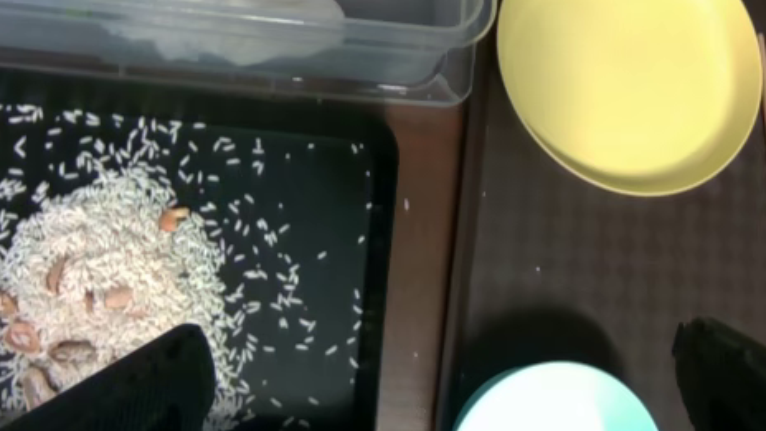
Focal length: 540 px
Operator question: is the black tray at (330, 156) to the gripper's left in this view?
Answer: yes
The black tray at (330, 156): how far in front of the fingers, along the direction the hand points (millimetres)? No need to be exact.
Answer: ~215 mm
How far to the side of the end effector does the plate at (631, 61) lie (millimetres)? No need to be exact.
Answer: 130 mm right
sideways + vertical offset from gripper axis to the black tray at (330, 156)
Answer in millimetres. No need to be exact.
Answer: 64 mm left / 66 mm down
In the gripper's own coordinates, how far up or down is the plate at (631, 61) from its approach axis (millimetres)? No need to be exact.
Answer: 28 mm down
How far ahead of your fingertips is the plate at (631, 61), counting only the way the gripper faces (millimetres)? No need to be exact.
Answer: ~286 mm
